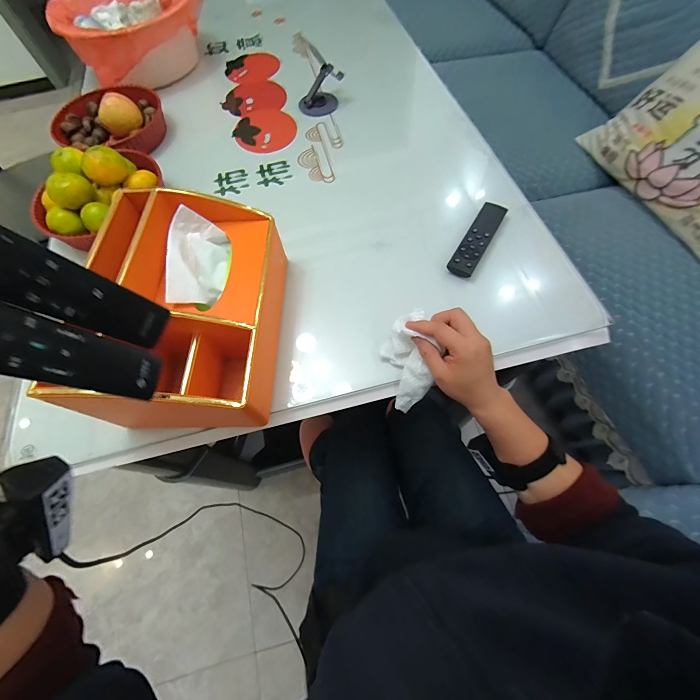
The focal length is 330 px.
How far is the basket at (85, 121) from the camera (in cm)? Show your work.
Edges: (51, 121), (167, 130)
Real size across the line of sight: about 23.0 cm
Size in pixels = sqrt((167 - 51)^2 + (130 - 121)^2) = 116 px
Distance = focal length * real size / size in pixels = 330 * 23.0 / 116 = 65.4 cm
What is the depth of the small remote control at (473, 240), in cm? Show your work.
Edges: (497, 204), (456, 276)
Real size across the line of sight: about 12.6 cm
Size in pixels = sqrt((497 - 456)^2 + (276 - 204)^2) = 83 px
Distance = focal length * real size / size in pixels = 330 * 12.6 / 83 = 50.1 cm
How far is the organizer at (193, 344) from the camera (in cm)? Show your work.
Edges: (28, 390), (274, 390)
Real size across the line of sight: about 30.1 cm
Size in pixels = 274 - 28 = 246 px
Distance = focal length * real size / size in pixels = 330 * 30.1 / 246 = 40.4 cm
